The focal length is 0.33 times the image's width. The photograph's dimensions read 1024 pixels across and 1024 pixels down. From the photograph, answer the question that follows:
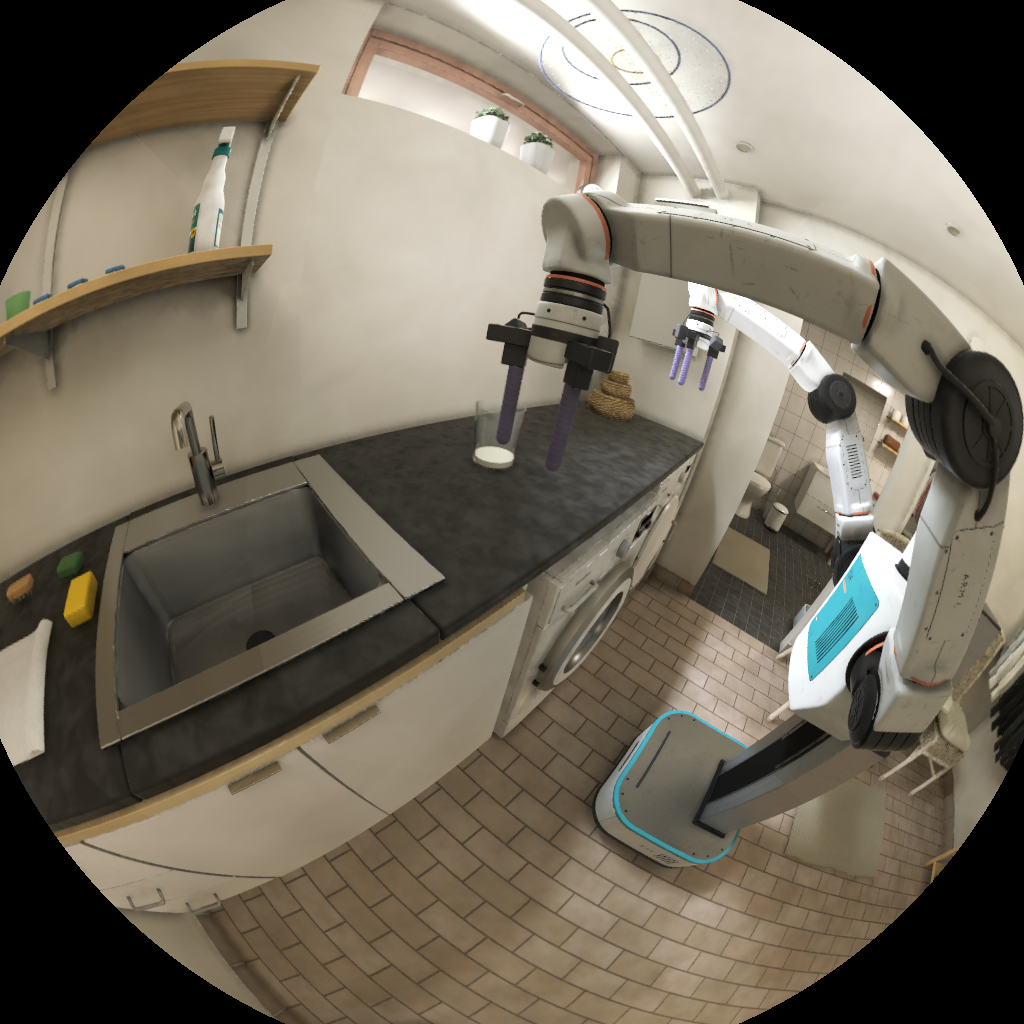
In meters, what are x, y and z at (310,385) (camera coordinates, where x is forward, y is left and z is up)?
(0.670, 0.482, 0.303)

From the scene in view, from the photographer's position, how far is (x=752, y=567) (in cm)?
221.6

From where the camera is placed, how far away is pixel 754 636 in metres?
1.608

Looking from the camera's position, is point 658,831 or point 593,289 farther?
point 658,831

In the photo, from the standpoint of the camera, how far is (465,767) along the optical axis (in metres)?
0.943

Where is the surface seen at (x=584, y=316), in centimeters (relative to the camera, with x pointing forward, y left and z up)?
(27.1, -6.7, 18.1)

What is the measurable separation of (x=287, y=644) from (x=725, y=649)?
199.1cm

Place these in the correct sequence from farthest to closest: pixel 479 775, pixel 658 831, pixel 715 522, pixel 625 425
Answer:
pixel 715 522
pixel 625 425
pixel 479 775
pixel 658 831

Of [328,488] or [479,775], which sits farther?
[479,775]

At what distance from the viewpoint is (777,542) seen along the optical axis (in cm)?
266.6

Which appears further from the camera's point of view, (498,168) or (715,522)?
(715,522)

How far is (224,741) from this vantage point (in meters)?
0.196

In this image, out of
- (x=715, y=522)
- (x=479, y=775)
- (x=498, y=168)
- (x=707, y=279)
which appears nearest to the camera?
(x=707, y=279)

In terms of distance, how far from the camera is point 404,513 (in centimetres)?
58.8

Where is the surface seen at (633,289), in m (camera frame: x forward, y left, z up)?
(1.382, -0.618, 1.132)

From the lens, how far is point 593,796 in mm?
880

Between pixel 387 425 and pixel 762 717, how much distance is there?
6.768ft

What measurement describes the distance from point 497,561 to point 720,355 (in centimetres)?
145.5

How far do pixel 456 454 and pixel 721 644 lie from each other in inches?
68.89

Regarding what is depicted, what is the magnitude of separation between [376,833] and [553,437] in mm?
1245

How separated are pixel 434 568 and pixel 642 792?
36.75 inches

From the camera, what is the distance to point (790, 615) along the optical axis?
1781 millimetres

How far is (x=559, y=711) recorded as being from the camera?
1188mm
